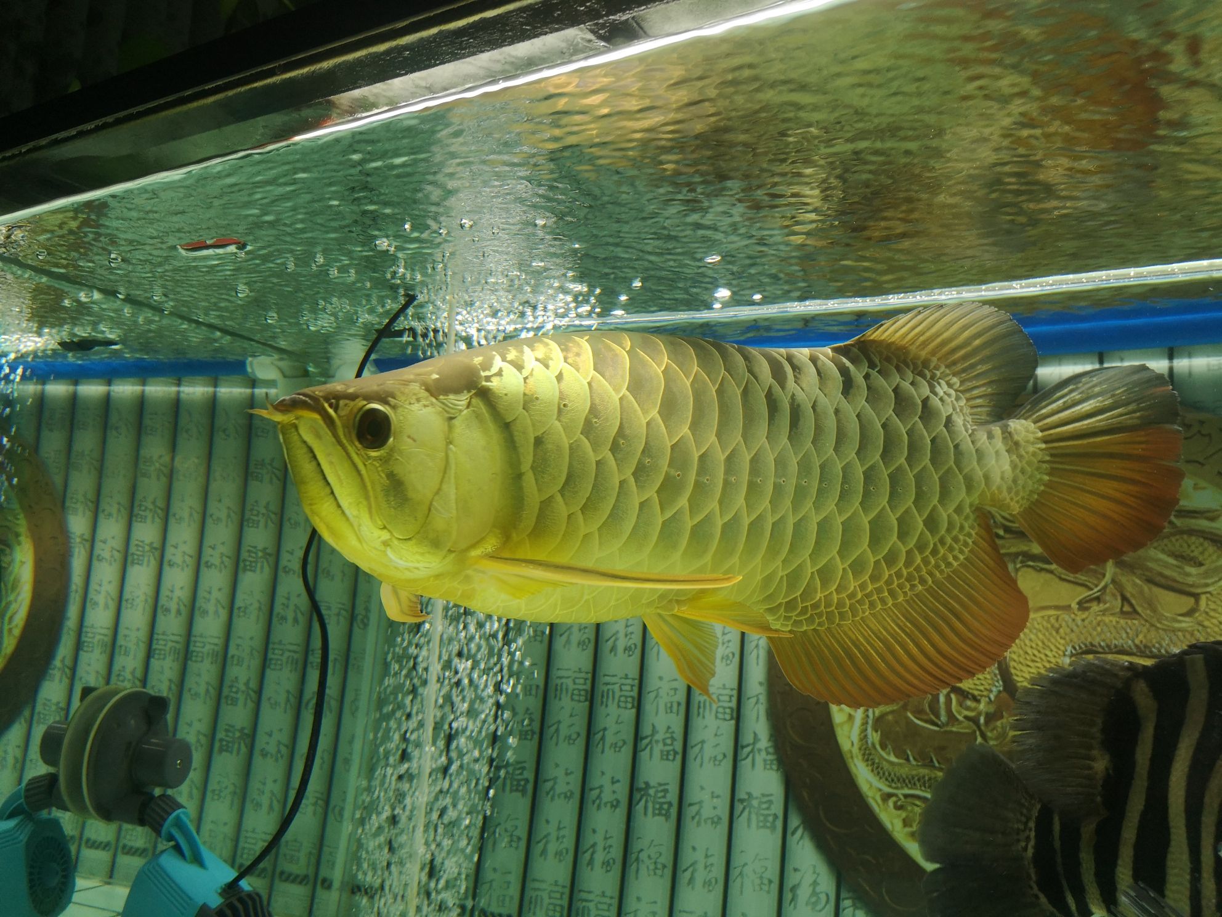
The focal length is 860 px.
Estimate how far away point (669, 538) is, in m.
0.33
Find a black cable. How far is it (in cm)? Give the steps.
Pixel: (323, 656)
Opposite edges: (234, 890), (406, 294)
Size in pixels = √((406 - 234)² + (890 - 294)²) = 620 px
Physical size ≈ 40.0 cm
Distance = focal length · physical size / size in pixels = 860 · 40.0 / 620 = 55.5 cm
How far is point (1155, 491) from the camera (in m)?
0.36
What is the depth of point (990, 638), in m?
0.38
